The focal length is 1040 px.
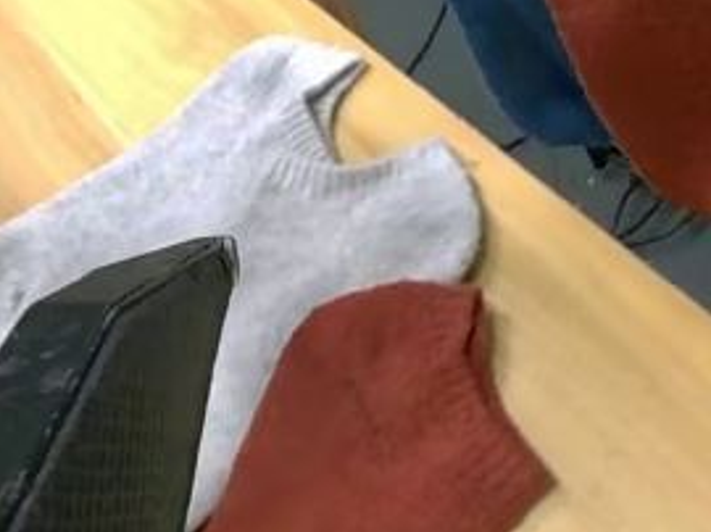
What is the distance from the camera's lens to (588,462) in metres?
0.285

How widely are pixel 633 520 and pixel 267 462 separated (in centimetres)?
11.0

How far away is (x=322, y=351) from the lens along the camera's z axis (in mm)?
332

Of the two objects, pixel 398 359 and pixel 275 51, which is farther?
pixel 275 51

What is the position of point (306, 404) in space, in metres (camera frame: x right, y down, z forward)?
(-0.014, 0.041, 0.326)

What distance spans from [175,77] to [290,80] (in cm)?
7.1

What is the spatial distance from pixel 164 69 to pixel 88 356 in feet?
1.312

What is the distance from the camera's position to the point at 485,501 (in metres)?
0.290

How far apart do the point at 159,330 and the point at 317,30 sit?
1.179ft

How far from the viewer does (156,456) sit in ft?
0.280

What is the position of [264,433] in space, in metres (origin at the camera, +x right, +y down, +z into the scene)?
(-0.026, 0.050, 0.327)

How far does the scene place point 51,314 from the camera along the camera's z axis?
84 millimetres

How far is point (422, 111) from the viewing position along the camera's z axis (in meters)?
0.374

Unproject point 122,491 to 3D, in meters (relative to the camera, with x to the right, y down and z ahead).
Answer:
(-0.016, 0.016, 0.079)

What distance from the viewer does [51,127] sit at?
1.547 ft

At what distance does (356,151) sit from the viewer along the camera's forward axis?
0.378 m

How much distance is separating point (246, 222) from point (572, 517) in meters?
0.164

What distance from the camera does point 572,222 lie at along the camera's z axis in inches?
12.82
